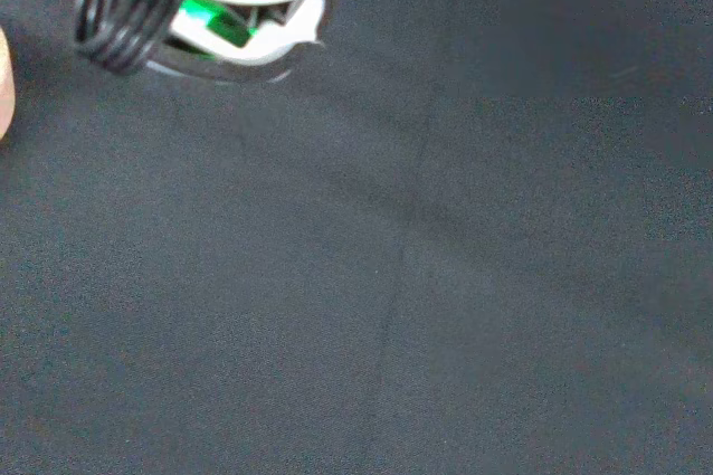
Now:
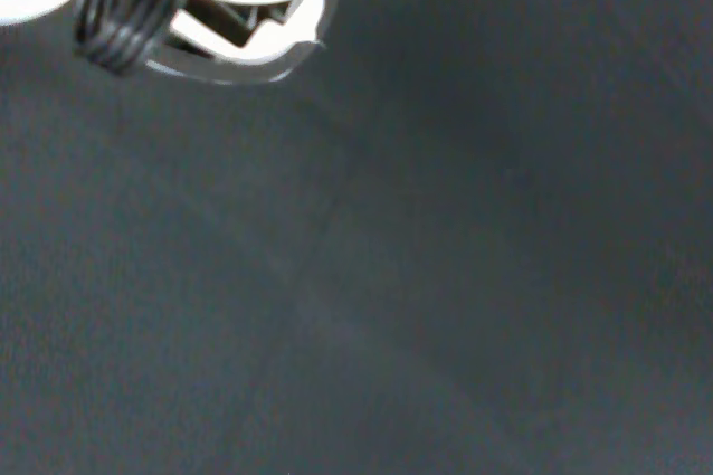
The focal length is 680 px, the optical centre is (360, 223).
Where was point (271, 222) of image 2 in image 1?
[357, 178]
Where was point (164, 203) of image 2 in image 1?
[238, 179]
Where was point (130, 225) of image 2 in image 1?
[207, 207]
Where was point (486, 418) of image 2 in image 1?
[669, 347]
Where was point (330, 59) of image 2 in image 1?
[380, 3]
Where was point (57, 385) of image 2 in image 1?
[167, 382]
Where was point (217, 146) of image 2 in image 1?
[280, 113]
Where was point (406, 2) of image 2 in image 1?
out of view
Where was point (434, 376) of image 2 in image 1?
[590, 310]
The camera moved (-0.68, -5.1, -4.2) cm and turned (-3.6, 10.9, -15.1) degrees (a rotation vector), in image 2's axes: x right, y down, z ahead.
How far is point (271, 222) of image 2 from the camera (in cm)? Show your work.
Same point in image 1: (357, 178)
Lens distortion: small
Corrected for the turn = (357, 178) rotated by (3.6, -10.9, 15.1) degrees = (245, 118)
Shift in y = 118 - 222 = -104 px
Pixels from centre = 118 - 223 = -105 px
Depth = (focal length * move down - pixels from centre * move ahead) / shift = (680 * (-5.1) - (-105) * (-4.2)) / (-104) = (-3468 - 441) / (-104) = -3909 / (-104) = 37.6 cm
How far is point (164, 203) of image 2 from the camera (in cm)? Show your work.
Same point in image 1: (238, 179)
Lens distortion: small
Corrected for the turn = (238, 179) rotated by (3.6, -10.9, 15.1) degrees = (121, 83)
Shift in y = 83 - 203 = -120 px
Pixels from centre = 83 - 223 = -140 px
Depth = (focal length * move down - pixels from centre * move ahead) / shift = (680 * (-5.1) - (-140) * (-4.2)) / (-120) = (-3468 - 588) / (-120) = -4056 / (-120) = 33.8 cm
